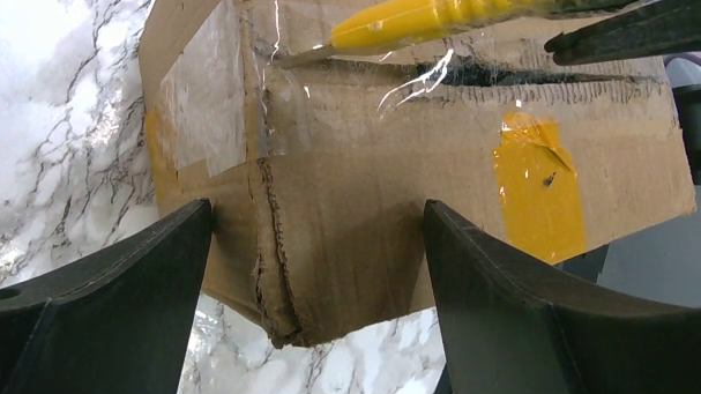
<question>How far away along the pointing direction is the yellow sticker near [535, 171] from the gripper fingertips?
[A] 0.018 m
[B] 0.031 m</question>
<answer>[B]</answer>
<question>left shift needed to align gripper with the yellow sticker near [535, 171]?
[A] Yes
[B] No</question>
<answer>[B]</answer>
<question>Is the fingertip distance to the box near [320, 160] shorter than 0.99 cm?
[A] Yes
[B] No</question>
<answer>[B]</answer>
